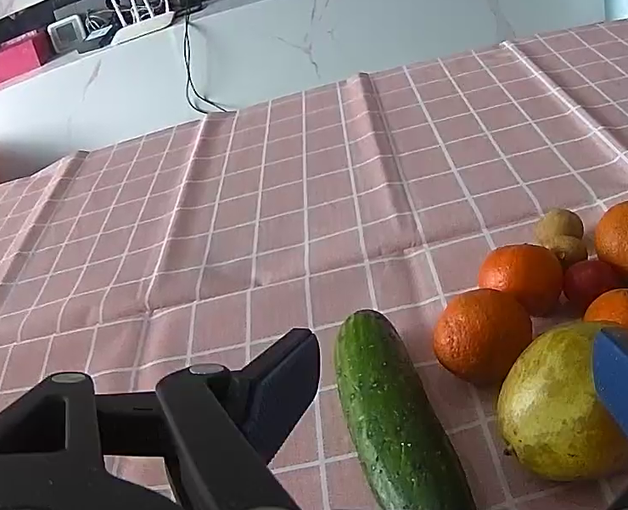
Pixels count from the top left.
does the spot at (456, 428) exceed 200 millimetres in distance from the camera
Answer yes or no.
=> Yes.
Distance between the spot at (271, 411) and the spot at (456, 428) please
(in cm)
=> About 18.2 centimetres.
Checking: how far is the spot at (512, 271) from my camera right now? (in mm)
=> About 302 millimetres.
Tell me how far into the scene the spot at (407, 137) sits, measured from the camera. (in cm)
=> About 53.3 centimetres.
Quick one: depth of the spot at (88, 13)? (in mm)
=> About 1923 millimetres.
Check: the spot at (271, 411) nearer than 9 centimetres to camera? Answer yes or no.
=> No.
